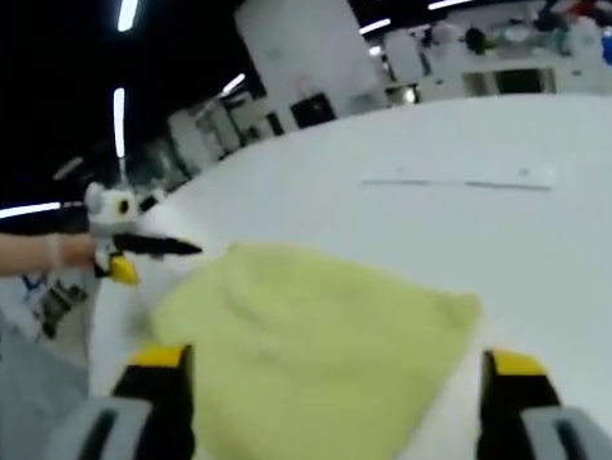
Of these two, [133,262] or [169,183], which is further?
[169,183]

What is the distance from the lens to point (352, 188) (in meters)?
0.435

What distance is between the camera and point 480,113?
0.529 meters

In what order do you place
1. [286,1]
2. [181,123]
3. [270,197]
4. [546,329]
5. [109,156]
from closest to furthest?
[546,329], [270,197], [286,1], [109,156], [181,123]

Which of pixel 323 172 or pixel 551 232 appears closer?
pixel 551 232

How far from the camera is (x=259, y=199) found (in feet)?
2.009

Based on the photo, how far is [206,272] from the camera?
39.1cm

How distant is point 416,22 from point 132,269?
20.076 ft

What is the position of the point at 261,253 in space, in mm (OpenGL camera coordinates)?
(-62, -32, -371)

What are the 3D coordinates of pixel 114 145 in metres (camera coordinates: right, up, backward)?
(-3.735, 1.570, -4.024)

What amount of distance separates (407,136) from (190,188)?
1.140m

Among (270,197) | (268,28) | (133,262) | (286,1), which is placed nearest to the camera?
(270,197)

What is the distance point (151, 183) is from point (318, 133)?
188.13 inches

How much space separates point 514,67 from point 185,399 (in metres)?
2.506

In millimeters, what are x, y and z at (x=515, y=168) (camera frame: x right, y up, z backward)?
(281, 83, -276)

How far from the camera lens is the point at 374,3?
354.3cm

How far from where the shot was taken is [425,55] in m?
1.783

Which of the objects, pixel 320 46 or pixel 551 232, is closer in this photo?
pixel 551 232

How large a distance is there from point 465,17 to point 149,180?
7.628 meters

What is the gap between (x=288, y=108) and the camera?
282.2 centimetres

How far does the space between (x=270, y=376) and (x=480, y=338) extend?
0.516 feet

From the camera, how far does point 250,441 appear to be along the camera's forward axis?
0.142 metres

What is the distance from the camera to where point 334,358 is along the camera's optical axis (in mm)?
180
